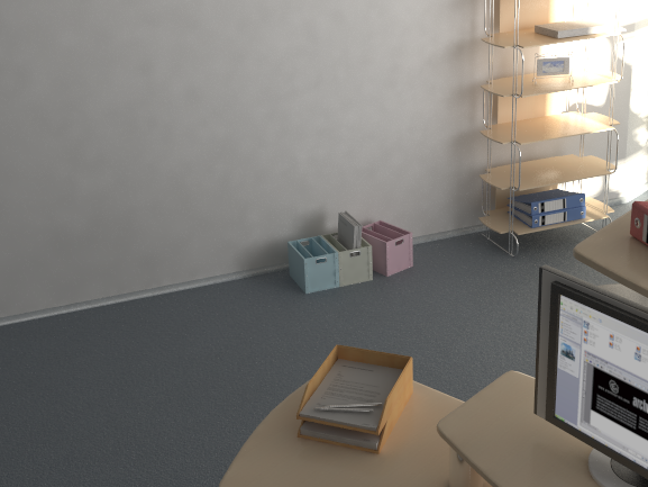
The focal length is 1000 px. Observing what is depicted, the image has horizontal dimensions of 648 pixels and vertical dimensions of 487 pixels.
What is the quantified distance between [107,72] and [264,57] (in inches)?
31.1

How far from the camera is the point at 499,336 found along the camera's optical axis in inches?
182

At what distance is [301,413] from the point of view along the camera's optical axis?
2648mm

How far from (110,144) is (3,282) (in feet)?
2.86

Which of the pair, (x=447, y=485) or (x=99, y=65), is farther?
(x=99, y=65)

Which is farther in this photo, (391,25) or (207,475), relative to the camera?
(391,25)

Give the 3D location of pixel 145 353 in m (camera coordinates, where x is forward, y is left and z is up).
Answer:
(4.58, 0.83, -0.51)

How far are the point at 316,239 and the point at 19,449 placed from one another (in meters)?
1.98

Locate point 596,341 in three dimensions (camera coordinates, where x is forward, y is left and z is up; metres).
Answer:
(2.15, -0.57, -0.20)

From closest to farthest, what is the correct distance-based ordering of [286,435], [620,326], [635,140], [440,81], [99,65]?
[620,326]
[286,435]
[99,65]
[440,81]
[635,140]

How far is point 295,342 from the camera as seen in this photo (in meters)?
4.63

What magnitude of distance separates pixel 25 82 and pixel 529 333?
259 centimetres

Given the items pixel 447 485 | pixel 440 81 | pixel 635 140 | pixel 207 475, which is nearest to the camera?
pixel 447 485

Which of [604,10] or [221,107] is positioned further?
[604,10]

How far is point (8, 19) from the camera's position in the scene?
4385 mm

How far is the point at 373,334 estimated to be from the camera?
4.68 m

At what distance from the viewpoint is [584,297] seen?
7.01ft

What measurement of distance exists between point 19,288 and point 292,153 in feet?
5.07

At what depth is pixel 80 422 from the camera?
4076 mm

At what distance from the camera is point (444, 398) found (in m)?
2.83

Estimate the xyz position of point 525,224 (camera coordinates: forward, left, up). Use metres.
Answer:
(5.46, -1.07, 0.11)

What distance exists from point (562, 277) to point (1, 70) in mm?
3137

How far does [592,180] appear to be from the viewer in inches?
233
